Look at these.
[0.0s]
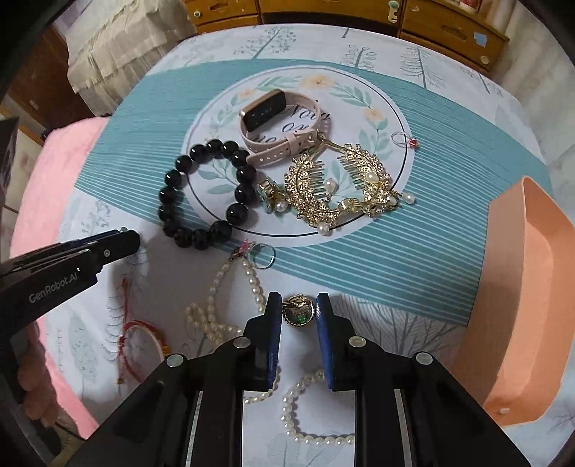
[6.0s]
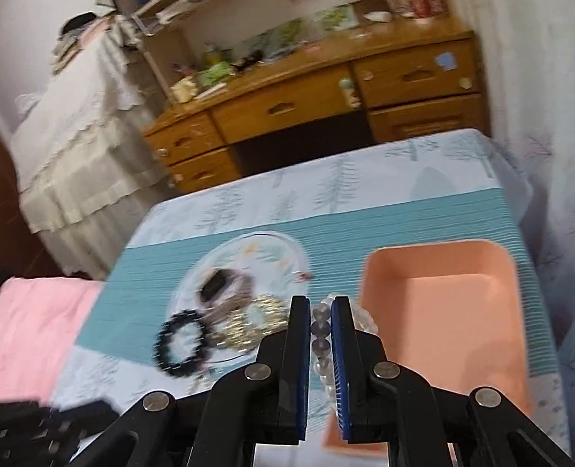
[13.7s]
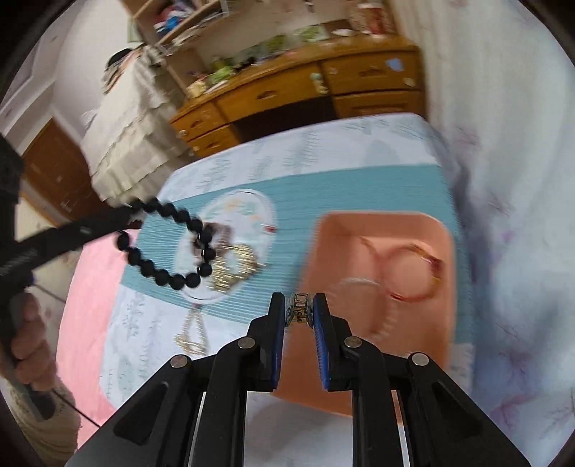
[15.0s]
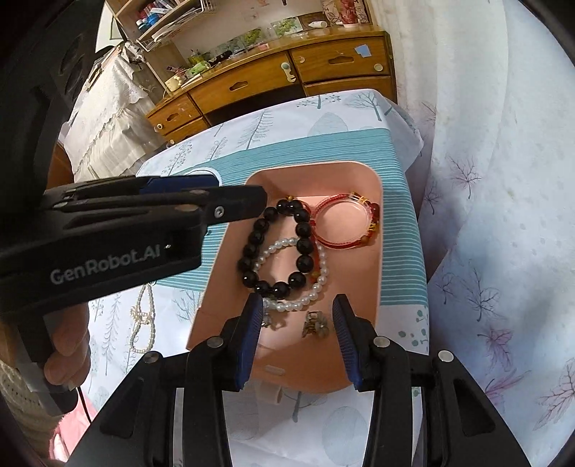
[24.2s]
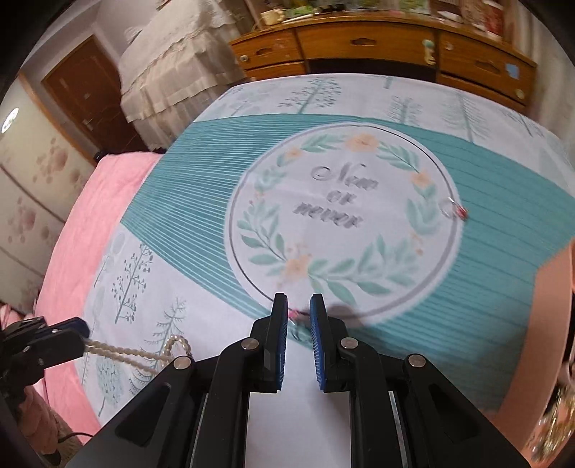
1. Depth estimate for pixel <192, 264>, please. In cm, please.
18.9
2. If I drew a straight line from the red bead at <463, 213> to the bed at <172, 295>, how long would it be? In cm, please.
25.8
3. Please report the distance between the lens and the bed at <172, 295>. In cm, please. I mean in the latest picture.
18.1
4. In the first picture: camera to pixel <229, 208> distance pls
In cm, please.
14.1
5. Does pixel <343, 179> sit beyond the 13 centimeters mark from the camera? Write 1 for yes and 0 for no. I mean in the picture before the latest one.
1
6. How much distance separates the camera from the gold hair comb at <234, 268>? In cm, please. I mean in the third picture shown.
29.4
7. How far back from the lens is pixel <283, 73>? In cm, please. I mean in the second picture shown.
89.7
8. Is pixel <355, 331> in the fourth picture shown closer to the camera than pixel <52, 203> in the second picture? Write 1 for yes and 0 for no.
1
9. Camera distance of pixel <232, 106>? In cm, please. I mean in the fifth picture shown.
32.4
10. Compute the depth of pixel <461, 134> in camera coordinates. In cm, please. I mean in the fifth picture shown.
16.5
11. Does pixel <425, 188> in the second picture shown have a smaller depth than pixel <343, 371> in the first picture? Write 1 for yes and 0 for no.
0
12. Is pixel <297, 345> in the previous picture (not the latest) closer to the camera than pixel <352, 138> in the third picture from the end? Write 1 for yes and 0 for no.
1
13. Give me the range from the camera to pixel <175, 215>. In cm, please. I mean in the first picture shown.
15.5
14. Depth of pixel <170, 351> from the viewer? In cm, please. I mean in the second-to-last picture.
20.2
